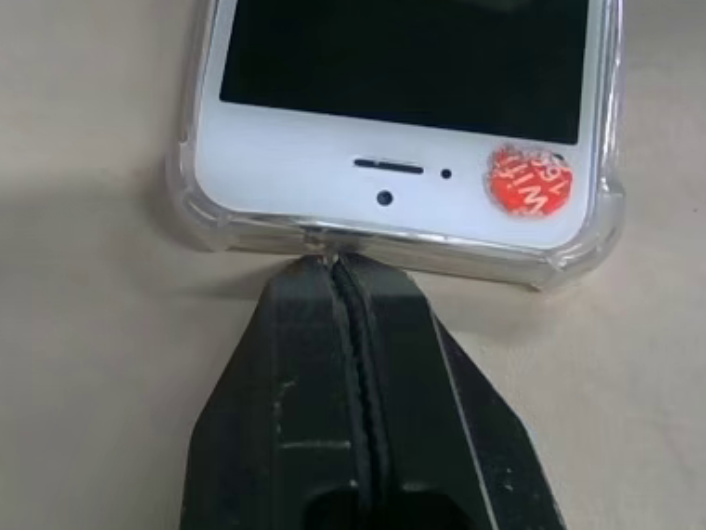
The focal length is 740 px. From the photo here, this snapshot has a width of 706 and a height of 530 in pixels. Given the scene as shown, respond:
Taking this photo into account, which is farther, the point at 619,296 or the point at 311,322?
the point at 619,296

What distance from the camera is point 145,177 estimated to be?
0.105 m

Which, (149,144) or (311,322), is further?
(149,144)

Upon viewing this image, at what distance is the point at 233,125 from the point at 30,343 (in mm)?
41

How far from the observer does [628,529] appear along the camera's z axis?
10.0 cm

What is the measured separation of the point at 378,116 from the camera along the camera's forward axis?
10.5cm

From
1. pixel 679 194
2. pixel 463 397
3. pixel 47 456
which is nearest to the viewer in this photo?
pixel 463 397

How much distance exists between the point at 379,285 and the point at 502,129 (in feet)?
0.113

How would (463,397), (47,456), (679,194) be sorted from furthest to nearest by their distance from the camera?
(679,194) → (47,456) → (463,397)

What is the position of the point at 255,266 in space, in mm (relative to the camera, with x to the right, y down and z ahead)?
(-14, 0, 103)

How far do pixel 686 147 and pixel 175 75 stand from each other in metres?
0.078

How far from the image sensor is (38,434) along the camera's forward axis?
9.4 cm

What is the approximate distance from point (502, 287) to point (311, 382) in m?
0.049

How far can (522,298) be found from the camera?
0.356 feet

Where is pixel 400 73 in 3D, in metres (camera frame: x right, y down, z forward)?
(0.007, -0.028, 0.107)

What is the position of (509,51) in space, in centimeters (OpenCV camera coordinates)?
(2.3, -3.1, 11.0)

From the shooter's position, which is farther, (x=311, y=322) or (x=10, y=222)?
(x=10, y=222)

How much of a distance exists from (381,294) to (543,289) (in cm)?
3.4

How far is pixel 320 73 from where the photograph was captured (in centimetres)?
10.5

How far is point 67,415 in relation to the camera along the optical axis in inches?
3.73

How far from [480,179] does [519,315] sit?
2.0 cm

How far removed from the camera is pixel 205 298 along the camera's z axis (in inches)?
3.99

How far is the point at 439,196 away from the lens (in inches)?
4.06
